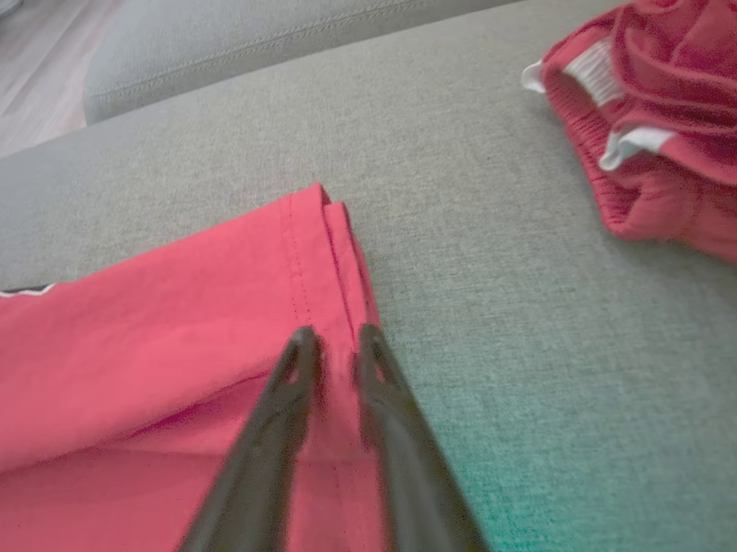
Tell me the distance from the camera to the spot at (77, 56). Use inches. Approximately 57 inches
Tell me the distance from the camera to the spot at (689, 361). Use inches. Approximately 5 inches
Tell me the distance from the camera to the spot at (54, 398). Use inches. Approximately 5 inches
Tell me the distance from the camera to the spot at (403, 22). Use inches. Approximately 15 inches
Tell me the distance from the camera to the spot at (34, 395). Use inches. Approximately 5 inches
